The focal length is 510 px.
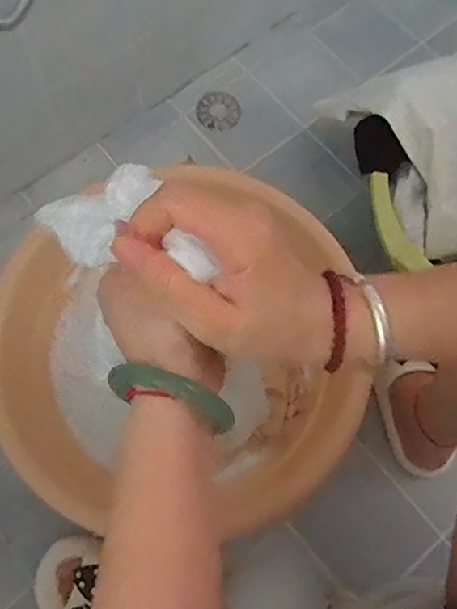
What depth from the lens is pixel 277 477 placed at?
0.53 meters

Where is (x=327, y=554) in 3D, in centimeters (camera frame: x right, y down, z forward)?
(13.1, 33.5, 68.7)

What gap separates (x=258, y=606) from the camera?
626 millimetres

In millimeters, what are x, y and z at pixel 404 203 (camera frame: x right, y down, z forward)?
(238, -137, 703)

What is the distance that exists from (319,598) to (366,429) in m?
0.23

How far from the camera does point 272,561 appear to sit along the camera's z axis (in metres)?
0.66

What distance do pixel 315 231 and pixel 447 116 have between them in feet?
0.76

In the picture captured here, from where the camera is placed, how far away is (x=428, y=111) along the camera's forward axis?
665 millimetres

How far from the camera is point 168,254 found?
0.23 m

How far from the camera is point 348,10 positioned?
105.8 cm

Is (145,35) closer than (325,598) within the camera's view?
No

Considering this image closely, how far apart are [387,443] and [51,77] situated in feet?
2.46

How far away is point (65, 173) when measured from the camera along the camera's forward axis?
842mm

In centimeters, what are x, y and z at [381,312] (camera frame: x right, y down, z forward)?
(7.7, 0.4, 26.2)

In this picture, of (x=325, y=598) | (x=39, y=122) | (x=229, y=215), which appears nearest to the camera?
(x=229, y=215)

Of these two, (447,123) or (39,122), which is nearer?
(447,123)

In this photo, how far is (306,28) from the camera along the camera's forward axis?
0.96 meters

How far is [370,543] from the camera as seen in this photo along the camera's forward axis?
2.293ft

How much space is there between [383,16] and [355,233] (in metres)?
0.44

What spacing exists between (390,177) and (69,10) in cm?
55.7

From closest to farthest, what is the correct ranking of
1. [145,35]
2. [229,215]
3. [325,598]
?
[229,215]
[325,598]
[145,35]

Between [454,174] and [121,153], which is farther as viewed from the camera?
[121,153]

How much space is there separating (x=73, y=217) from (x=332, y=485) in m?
0.55
